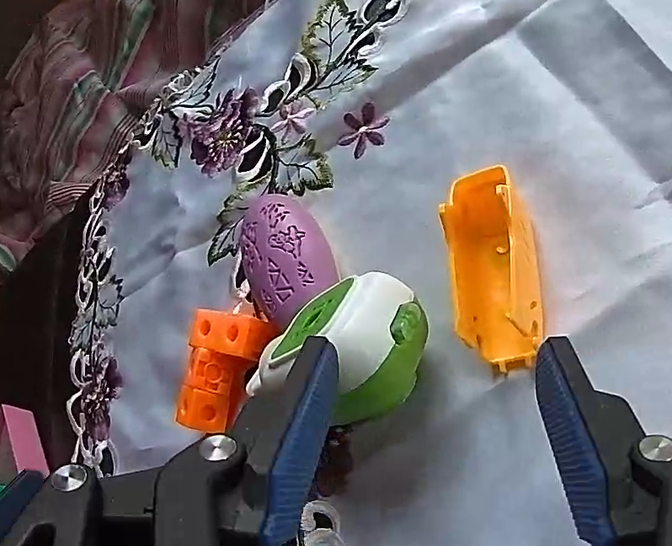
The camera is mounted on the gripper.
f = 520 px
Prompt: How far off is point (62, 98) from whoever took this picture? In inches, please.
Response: 23.6in

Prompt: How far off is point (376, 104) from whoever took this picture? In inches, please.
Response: 9.9in

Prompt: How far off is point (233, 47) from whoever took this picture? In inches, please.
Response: 14.3in

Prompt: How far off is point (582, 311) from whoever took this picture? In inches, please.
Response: 6.4in

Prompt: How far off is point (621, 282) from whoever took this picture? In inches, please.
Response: 6.1in

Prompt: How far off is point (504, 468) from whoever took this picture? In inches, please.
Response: 6.3in

